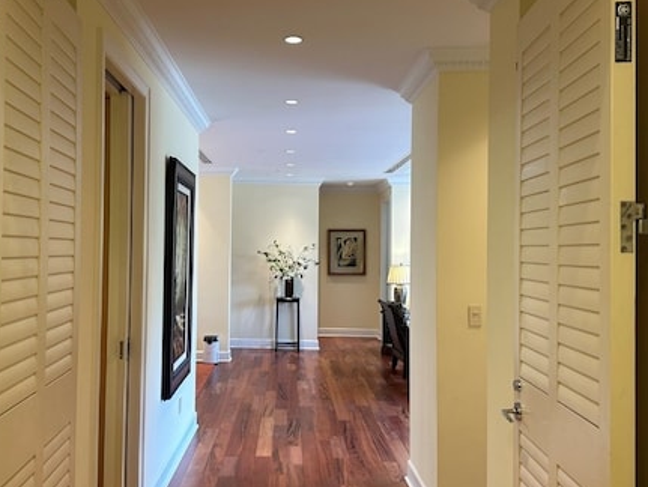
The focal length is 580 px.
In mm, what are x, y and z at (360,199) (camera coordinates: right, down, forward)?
(610, -773, 10076)

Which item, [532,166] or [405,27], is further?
[405,27]

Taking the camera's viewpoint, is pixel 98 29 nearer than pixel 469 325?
Yes

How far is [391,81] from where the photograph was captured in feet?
11.9

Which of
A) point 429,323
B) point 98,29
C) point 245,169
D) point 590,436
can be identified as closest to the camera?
point 590,436

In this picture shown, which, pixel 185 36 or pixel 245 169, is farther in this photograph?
pixel 245 169

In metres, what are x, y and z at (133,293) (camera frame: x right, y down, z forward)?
(-0.98, 0.26, 2.89)

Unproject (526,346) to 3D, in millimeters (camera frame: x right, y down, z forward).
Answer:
(573, 292, 1701)

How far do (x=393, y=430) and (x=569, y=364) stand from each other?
370cm

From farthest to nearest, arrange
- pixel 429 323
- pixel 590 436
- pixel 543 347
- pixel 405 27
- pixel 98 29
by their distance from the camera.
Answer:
pixel 429 323
pixel 405 27
pixel 98 29
pixel 543 347
pixel 590 436

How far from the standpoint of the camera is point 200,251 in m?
7.76

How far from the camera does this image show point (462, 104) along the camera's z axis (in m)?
3.18

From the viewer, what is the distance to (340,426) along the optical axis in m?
4.99

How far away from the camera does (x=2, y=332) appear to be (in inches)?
45.6

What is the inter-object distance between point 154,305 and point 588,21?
2.55m

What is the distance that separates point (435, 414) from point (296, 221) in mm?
5894

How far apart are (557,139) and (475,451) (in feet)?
7.16

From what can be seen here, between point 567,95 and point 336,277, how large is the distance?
8657mm

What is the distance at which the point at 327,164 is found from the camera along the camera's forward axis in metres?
7.22

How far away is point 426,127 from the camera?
11.3 ft

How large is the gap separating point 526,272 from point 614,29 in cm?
72

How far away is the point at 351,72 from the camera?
3437 millimetres

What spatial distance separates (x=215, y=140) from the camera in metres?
5.62
